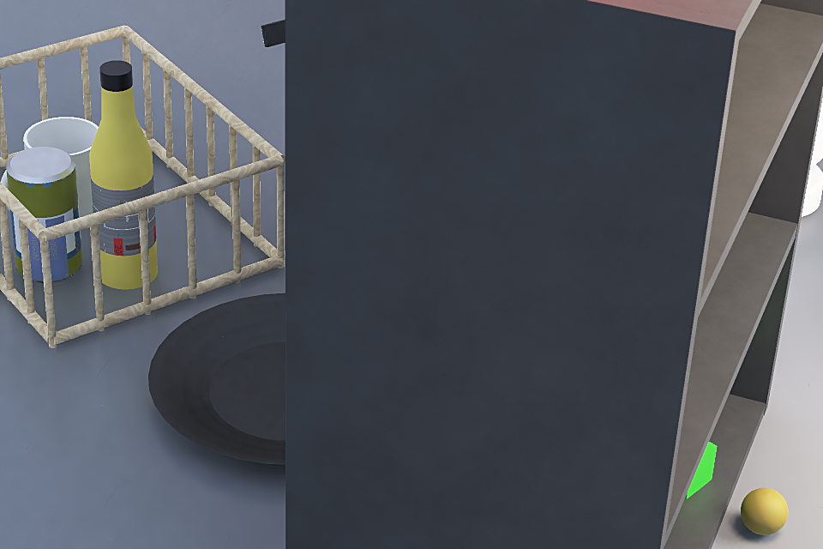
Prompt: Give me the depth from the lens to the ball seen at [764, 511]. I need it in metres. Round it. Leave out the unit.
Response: 1.6

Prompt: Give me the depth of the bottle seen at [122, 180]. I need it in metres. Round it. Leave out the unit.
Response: 1.8

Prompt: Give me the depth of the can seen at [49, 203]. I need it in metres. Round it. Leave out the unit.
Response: 1.9

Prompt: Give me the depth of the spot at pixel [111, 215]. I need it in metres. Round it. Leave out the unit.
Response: 1.8

